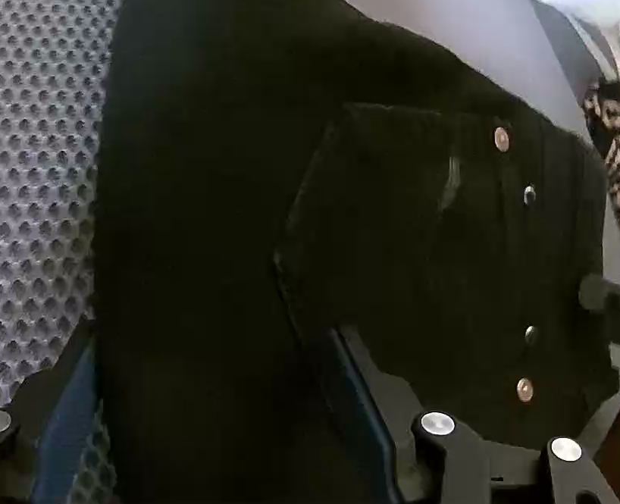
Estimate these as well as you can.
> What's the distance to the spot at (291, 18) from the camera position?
14.1 cm
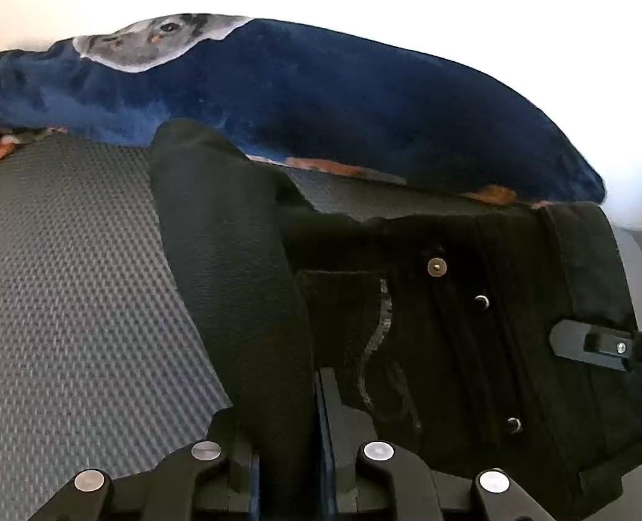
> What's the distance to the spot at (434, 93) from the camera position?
28.4 cm
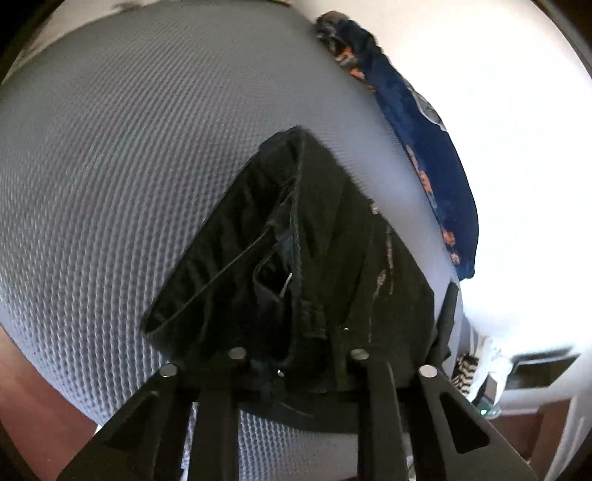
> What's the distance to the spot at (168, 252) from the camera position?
14.6 cm
